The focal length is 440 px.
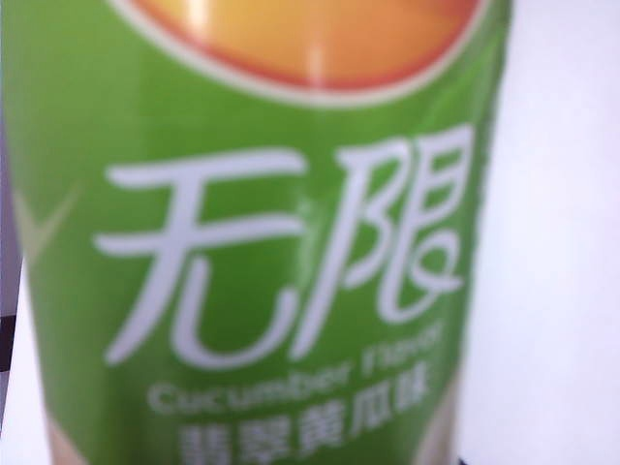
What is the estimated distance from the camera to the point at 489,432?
24.3cm

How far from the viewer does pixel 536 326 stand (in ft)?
0.79

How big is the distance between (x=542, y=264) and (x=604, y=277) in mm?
30

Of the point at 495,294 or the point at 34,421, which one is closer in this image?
the point at 495,294

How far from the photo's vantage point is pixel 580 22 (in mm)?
249

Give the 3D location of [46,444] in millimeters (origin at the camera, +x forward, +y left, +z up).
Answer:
(323, 200, -155)

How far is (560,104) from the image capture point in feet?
0.81

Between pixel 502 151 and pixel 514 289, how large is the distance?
7.9 centimetres

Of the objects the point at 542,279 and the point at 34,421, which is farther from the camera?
the point at 34,421

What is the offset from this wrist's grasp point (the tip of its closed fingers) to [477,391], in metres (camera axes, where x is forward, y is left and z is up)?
(0.151, -0.098, -0.050)

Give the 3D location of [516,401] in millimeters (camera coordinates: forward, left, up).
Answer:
(240, -108, -91)

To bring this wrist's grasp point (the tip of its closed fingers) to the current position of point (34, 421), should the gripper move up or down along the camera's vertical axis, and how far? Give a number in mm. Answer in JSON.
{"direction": "down", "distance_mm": 103}

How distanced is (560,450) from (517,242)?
0.11m

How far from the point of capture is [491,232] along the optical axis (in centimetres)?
25.2

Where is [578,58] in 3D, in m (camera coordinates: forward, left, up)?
(0.248, -0.146, 0.098)

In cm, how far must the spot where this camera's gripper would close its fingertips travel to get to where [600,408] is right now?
21.3

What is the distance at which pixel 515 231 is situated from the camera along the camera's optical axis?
249 millimetres

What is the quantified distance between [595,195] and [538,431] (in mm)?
131

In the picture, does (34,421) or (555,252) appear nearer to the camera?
(555,252)

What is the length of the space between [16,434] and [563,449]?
0.37m

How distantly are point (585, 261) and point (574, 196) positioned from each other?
36 millimetres

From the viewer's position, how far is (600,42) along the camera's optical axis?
246mm

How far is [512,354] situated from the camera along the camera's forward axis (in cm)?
24.3

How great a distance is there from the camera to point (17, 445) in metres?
0.33
